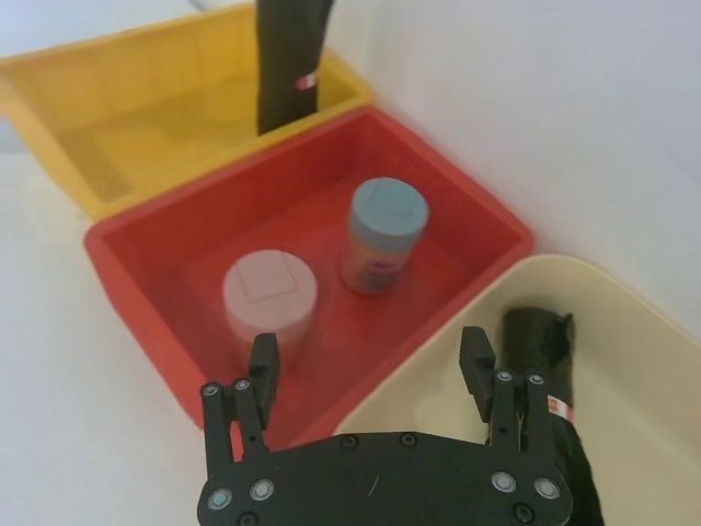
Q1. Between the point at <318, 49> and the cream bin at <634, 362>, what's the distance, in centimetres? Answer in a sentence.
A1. The estimated distance from the cream bin at <634, 362> to the point at <318, 49> is 30.8 centimeters.

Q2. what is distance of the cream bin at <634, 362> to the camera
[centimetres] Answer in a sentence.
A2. From the look of it, the cream bin at <634, 362> is 28.7 centimeters from the camera.

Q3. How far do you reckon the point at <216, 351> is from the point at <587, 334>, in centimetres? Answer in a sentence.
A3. Going straight from the point at <216, 351> to the point at <587, 334> covers 25.8 centimeters.

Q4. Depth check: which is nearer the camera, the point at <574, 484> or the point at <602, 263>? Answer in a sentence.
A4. Measured from the camera, the closer of the point at <574, 484> and the point at <602, 263> is the point at <574, 484>.

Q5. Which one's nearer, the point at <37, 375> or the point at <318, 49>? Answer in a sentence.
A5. Of the two, the point at <37, 375> and the point at <318, 49>, the one nearest the camera is the point at <37, 375>.

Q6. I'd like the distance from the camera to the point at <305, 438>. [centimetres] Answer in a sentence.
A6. Seen from the camera, the point at <305, 438> lies at a depth of 20.3 centimeters.

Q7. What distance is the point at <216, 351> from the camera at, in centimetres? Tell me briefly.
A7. The depth of the point at <216, 351> is 28.9 centimeters.

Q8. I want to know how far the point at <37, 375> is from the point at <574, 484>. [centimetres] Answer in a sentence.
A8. The point at <574, 484> lies at a distance from the point at <37, 375> of about 32.6 centimeters.

